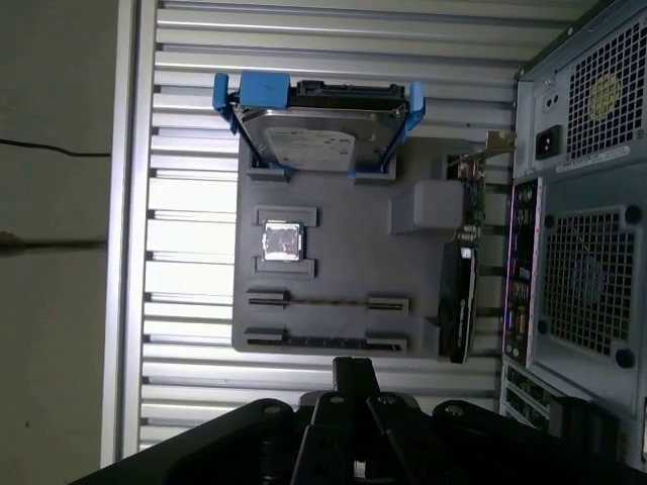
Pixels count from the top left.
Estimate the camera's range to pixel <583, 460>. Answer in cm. ~8.4 cm
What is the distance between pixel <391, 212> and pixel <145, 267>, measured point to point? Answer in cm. ~23.8 cm
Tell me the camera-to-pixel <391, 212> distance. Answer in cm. ~36.7 cm
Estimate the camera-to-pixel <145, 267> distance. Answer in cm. ~37.7 cm
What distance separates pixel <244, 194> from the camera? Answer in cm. ~36.7 cm
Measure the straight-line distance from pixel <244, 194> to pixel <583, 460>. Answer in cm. ~32.5 cm
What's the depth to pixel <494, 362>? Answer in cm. ~38.0 cm
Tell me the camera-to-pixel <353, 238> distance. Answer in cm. ~36.8 cm
